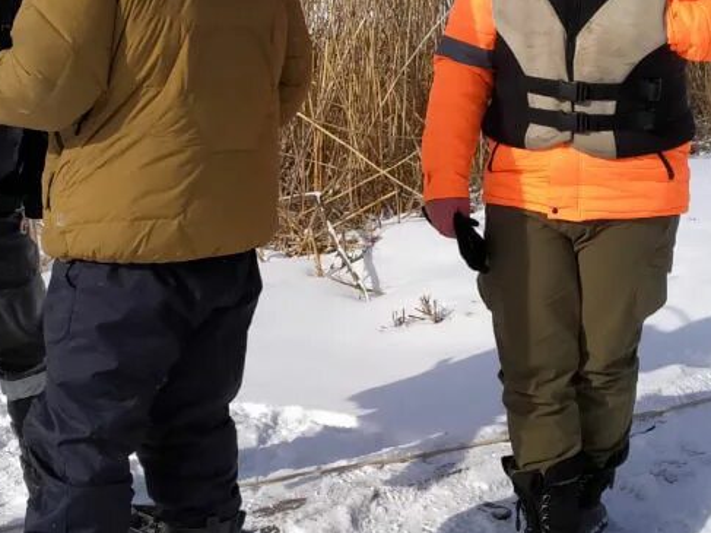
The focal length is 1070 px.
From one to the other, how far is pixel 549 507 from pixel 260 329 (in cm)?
172

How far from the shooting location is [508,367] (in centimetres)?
236

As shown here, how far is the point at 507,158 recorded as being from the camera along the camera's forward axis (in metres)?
2.26

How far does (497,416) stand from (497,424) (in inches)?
2.2

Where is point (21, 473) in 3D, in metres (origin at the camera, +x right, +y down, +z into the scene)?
(-0.88, 0.54, 2.81)

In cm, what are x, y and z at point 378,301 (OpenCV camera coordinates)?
(9, 13, 407)

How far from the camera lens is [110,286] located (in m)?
1.76

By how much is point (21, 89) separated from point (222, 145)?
13.6 inches

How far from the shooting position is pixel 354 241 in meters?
4.54

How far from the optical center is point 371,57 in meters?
4.53

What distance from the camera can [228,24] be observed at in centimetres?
174

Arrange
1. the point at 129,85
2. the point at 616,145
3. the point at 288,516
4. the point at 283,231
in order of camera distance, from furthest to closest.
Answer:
1. the point at 283,231
2. the point at 288,516
3. the point at 616,145
4. the point at 129,85

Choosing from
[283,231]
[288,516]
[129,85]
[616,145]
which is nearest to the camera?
[129,85]

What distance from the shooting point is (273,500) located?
271 cm

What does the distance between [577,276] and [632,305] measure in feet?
0.42

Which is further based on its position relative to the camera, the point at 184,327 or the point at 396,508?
the point at 396,508

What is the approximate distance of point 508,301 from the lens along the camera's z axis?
2.31 meters

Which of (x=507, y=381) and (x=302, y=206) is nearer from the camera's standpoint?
(x=507, y=381)

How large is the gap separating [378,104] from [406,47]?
281mm

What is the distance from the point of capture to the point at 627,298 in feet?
7.45

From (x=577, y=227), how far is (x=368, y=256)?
2.21m

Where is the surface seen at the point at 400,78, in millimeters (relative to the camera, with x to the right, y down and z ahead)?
(197, -826, 4621)

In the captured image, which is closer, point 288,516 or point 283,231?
point 288,516
